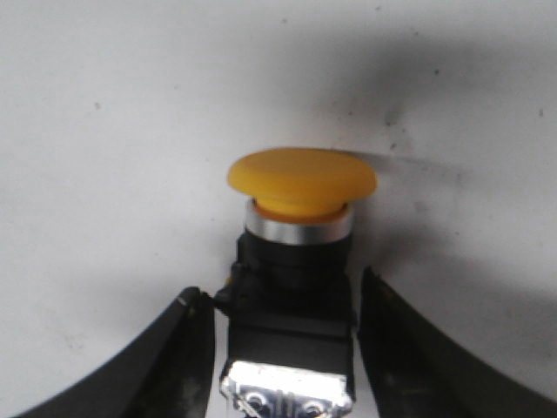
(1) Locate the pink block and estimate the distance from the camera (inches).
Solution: Can't see any pink block
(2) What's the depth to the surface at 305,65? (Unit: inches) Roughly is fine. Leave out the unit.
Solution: 5
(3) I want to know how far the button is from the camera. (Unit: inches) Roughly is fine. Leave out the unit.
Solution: 4
